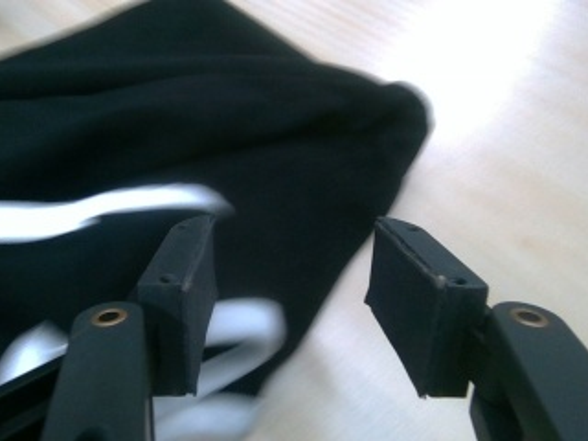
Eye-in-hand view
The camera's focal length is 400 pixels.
> What distance separates the striped cloth @ column 98, row 184 from the camera? Roughly is fine.
173 mm
> Distance, point column 559, row 252 to point column 463, row 149? Roughly is fine.
62 mm
> How far back from the lens is point column 22, row 147? Roughly is fine.
163 mm
> What's the distance from my viewpoint to point column 559, row 252? Roughly is fine.
183 mm
> Where along the depth axis is point column 111, row 158, counting from the camera? Roughly is fine.
176 mm
